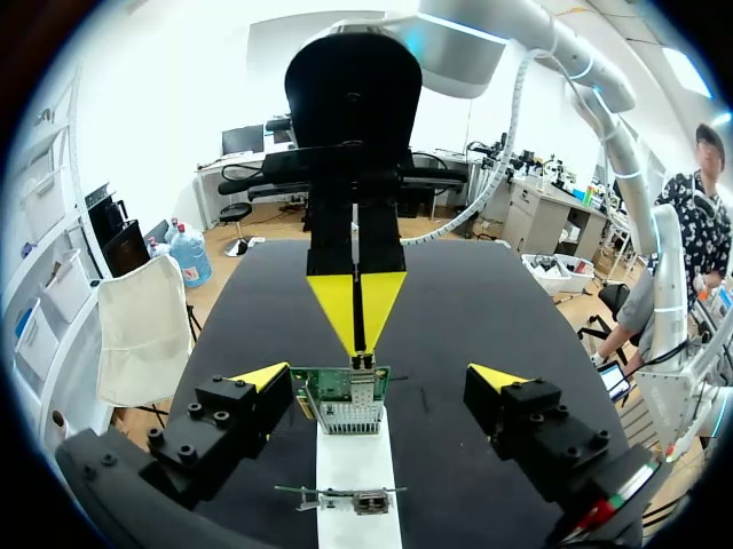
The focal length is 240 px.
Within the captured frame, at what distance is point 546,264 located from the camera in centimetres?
160.8

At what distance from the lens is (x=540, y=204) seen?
143.0cm

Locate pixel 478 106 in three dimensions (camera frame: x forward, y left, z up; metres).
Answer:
(2.138, -1.200, 2.060)

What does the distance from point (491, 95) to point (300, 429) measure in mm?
3335

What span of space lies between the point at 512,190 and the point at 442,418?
79.66 inches

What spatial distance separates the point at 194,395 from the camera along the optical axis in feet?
0.764

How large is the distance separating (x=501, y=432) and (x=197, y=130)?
3026 mm

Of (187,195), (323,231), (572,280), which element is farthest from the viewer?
(187,195)

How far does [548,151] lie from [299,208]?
328.4cm

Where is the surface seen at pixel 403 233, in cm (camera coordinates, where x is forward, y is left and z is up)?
(225.2, -25.0, 43.5)

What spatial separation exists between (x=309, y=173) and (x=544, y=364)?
0.409m

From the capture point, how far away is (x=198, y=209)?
2046 mm

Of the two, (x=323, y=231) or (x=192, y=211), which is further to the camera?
(x=192, y=211)

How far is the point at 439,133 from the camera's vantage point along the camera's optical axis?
2.342 m

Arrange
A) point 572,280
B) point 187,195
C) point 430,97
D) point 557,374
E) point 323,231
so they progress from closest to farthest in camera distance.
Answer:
point 323,231 < point 557,374 < point 572,280 < point 187,195 < point 430,97

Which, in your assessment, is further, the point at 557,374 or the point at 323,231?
the point at 557,374

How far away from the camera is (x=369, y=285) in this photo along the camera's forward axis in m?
0.120

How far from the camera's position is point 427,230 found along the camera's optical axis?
2.340m

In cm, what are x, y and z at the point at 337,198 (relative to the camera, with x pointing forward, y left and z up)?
(13.3, 2.3, 4.7)

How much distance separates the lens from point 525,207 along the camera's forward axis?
1590 mm

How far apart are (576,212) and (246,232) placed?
3330 mm

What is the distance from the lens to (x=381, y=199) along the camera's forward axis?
138mm
